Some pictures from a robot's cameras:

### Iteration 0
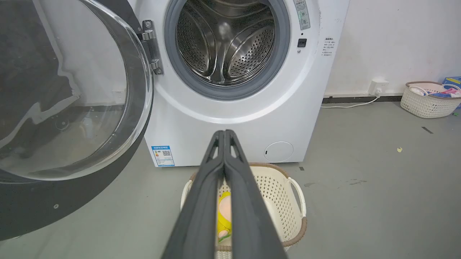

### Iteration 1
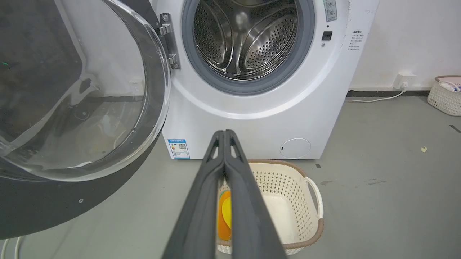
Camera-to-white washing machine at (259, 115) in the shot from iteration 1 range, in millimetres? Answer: 583
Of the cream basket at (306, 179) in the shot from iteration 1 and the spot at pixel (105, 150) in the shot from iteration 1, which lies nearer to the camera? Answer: spot at pixel (105, 150) in the shot from iteration 1
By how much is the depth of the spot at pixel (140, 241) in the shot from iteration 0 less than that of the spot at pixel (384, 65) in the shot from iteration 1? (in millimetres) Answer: 457
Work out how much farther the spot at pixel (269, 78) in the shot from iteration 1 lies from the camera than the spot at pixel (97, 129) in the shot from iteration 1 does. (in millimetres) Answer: 231
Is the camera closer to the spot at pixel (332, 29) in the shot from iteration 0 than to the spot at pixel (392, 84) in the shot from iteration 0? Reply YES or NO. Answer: YES.
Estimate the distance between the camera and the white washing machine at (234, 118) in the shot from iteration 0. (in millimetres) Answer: 602
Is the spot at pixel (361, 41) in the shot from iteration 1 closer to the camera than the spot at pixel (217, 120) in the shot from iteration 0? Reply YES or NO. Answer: YES.
